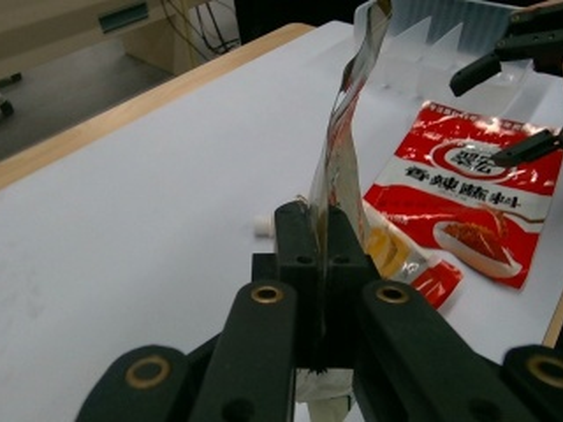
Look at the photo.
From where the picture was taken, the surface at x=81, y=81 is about 183.4 centimeters away.
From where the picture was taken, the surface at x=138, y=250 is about 35.0 centimeters away.
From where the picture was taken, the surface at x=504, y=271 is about 31.2 centimeters away.
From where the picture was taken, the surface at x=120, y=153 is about 45.2 centimeters away.
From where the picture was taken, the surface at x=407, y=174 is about 40.4 centimeters away.
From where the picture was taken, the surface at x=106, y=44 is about 213.2 centimeters away.
